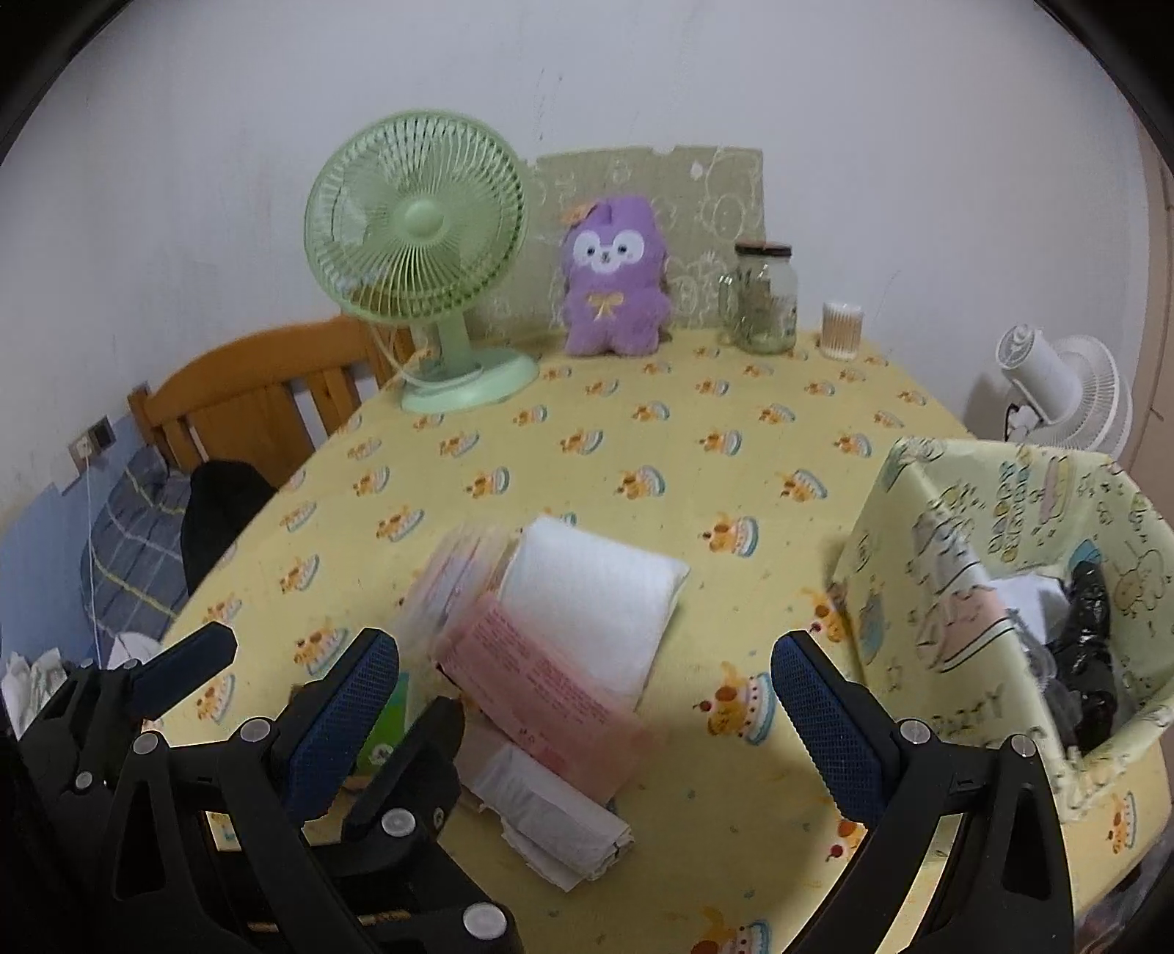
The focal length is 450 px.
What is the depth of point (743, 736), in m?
0.168
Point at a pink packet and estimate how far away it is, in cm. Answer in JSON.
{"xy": [569, 723], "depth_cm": 15.6}
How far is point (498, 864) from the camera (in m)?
0.133
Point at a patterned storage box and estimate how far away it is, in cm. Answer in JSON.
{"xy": [931, 607], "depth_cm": 11.6}
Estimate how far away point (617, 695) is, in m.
0.163
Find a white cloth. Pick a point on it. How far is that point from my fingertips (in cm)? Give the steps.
Where the fingertips would meet: pixel (587, 630), depth: about 12.9 cm
White cloth: pixel (601, 597), depth: about 17.3 cm
Forward = object depth - fingertip depth = 17.3 - 12.9 = 4.4 cm
Right of the fingertips: about 0.6 cm
Down from the fingertips: about -0.1 cm
Straight-line distance = sqrt(forward^2 + right^2 + down^2) = sqrt(4.4^2 + 0.6^2 + (-0.1)^2) = 4.4 cm
